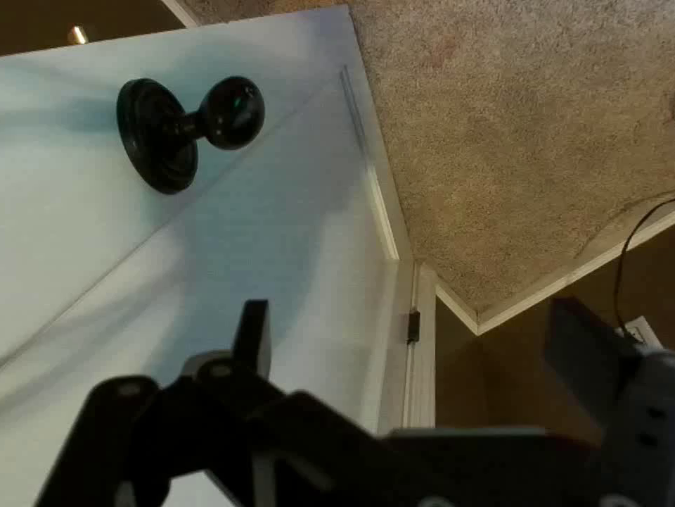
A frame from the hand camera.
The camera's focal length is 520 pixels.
Question: What depth would a depth sensor at the camera report for the point at (455,270)? Report lengths in m. Return JSON.
Answer: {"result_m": 1.367}

Question: I need the actual distance from the point at (437,253) to the point at (518,114), not the on-screen one. Report lengths in m. Return JSON.
Answer: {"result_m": 0.389}

Question: How far off is the point at (525,222) from the point at (455,270)? Report lengths in m. Return JSON.
Answer: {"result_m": 0.211}

Question: The point at (525,222) — depth? Report lengths in m. Return JSON.
Answer: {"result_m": 1.271}

Question: I wonder if the point at (518,114) is further away from the camera than the point at (401,403). Return JSON.
Answer: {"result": true}

Question: What's the camera's distance to the point at (437,253)? Report lengths in m. Return JSON.
Answer: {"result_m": 1.353}

Question: Is the point at (294,377) less than 0.2 m from the camera? Return JSON.
Answer: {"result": false}

Question: Kindly provide the distance between the point at (401,403) and the point at (294,377). Report lengths in m. Return JSON.
Answer: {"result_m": 0.443}

